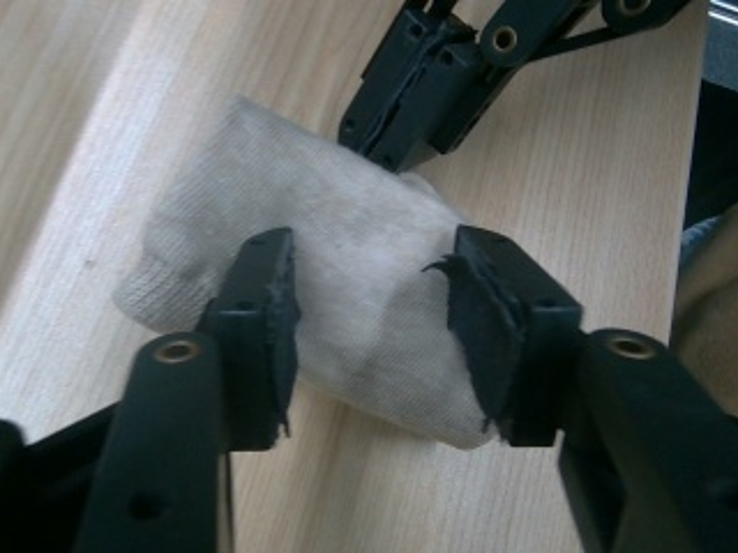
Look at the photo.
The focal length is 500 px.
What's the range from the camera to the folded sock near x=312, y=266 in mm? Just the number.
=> 94
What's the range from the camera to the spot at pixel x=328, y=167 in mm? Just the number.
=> 94
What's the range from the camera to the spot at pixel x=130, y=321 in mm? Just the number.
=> 125
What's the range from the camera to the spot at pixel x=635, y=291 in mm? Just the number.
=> 149
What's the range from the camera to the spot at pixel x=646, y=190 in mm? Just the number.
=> 157
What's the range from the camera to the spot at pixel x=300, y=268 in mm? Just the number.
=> 94
